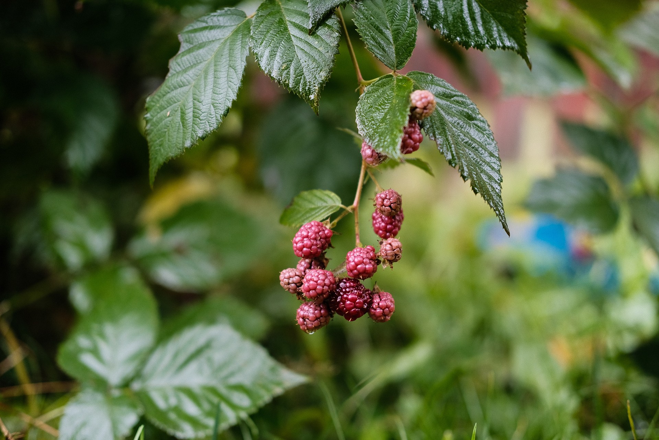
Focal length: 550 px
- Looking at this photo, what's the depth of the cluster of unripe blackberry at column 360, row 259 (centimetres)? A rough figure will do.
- The camera is 22 cm from the cluster of unripe blackberry at column 360, row 259.
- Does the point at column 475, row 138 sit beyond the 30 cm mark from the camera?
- No.
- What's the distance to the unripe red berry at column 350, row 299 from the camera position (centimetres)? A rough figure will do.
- Roughly 22 cm.
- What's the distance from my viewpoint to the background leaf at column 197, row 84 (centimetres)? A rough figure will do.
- I'd estimate 23 cm.
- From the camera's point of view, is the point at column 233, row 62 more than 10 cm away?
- Yes.
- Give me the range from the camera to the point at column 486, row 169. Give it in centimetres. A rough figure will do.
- Its depth is about 21 cm.
